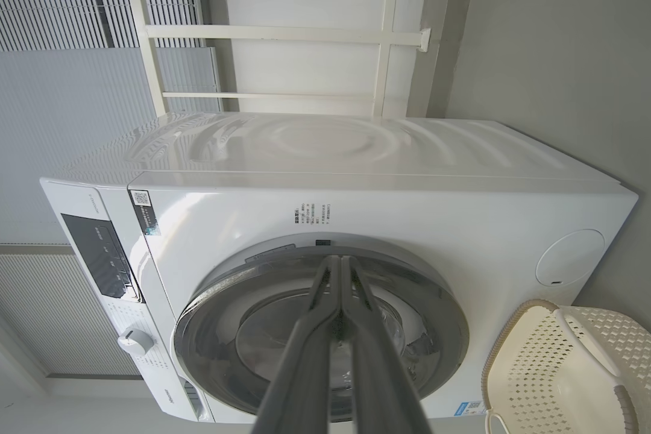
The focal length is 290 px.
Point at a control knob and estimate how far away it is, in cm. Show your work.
Position in the image: (135, 343)
Endpoints: (124, 331), (147, 352)
Size in the image = sqrt((147 - 124)^2 + (352 - 331)^2) = 31 px
Actual size: about 5.2 cm
Distance = focal length * actual size / size in the image = 290 * 5.2 / 31 = 48.6 cm
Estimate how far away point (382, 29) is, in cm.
89.9
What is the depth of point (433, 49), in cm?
87.0
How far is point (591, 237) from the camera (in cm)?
39.6
